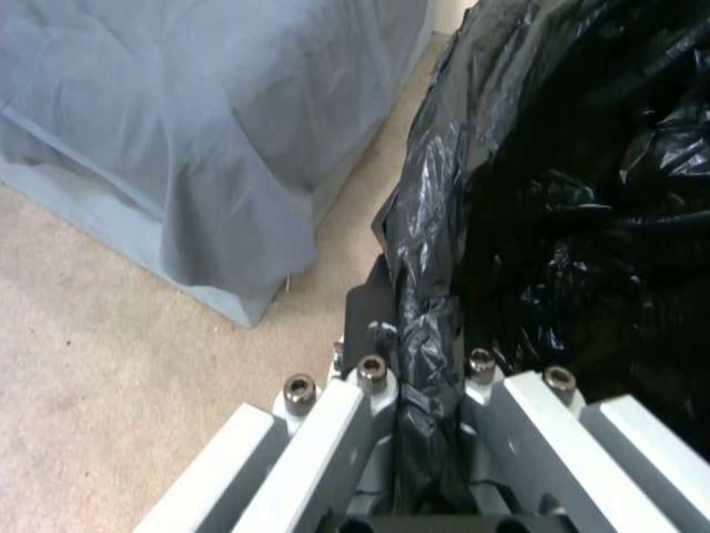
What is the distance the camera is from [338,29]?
1.561ft

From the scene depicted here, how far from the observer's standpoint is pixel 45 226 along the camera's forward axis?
74.4 centimetres

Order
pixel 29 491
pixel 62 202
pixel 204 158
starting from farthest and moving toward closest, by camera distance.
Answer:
pixel 62 202 > pixel 29 491 > pixel 204 158

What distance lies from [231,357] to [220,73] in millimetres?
312

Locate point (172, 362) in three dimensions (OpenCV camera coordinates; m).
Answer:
(-0.285, 0.103, 0.553)

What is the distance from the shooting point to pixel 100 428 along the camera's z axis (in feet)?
1.674

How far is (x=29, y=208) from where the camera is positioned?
77.9cm

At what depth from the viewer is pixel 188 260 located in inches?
15.41

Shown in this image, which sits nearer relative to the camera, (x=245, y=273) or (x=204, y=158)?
(x=204, y=158)

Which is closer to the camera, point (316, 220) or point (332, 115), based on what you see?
point (332, 115)

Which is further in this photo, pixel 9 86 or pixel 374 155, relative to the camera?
pixel 374 155

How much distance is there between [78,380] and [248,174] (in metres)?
0.426

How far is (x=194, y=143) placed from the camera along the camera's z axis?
1.120 feet

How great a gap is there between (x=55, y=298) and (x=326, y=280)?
498mm

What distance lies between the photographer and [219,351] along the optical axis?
1.820ft

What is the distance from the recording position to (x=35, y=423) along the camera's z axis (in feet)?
1.723

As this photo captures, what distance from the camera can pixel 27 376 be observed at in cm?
56.8

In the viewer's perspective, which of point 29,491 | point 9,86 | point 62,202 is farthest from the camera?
point 62,202

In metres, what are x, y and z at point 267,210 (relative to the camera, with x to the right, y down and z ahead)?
(-0.098, -0.051, 0.392)

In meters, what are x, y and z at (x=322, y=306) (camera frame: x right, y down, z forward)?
(-0.055, 0.040, 0.576)

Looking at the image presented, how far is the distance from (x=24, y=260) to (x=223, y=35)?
620mm

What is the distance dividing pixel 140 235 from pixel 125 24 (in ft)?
0.721

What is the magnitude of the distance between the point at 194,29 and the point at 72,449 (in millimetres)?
457
